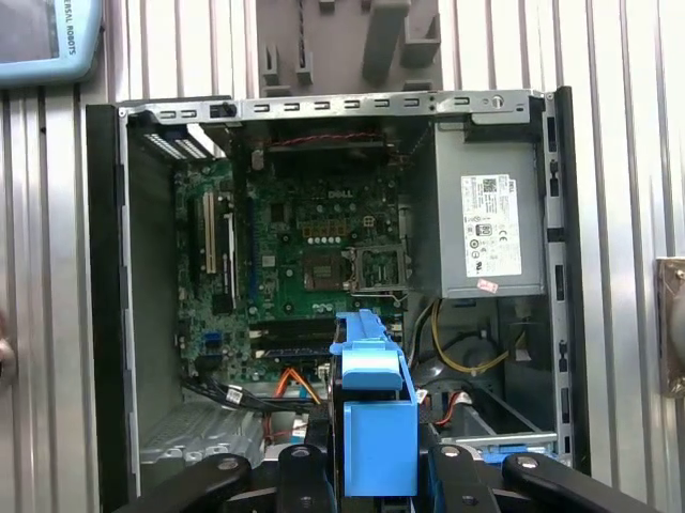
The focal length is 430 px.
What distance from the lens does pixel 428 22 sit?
0.48 meters

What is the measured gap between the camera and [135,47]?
48.6 centimetres

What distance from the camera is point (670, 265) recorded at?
47.8 centimetres

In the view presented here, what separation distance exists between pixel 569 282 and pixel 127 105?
0.36m

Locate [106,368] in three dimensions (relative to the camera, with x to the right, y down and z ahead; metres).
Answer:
(-0.168, 0.077, 0.304)

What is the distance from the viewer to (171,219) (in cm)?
45.2

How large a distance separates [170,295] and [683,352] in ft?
1.84

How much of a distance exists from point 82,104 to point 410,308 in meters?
0.44

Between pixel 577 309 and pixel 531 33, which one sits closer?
pixel 577 309

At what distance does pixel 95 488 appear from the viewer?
473mm

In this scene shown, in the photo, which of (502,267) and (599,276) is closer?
(502,267)

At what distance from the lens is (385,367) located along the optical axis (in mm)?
123

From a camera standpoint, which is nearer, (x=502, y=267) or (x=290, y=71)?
(x=502, y=267)

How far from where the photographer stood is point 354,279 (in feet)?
1.50

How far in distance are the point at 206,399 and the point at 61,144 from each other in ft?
1.10

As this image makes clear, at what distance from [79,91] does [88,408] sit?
14.33 inches

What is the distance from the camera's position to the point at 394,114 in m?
0.31

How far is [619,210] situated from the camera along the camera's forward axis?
19.21 inches

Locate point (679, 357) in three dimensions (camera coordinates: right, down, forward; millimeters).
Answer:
(386, 110, 477)

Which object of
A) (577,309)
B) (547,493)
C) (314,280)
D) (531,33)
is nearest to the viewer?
(547,493)

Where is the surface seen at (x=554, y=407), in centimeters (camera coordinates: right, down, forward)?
(16.2, 11.0, 31.7)

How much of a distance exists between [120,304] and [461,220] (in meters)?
0.26

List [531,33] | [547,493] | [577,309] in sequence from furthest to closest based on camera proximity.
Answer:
1. [531,33]
2. [577,309]
3. [547,493]
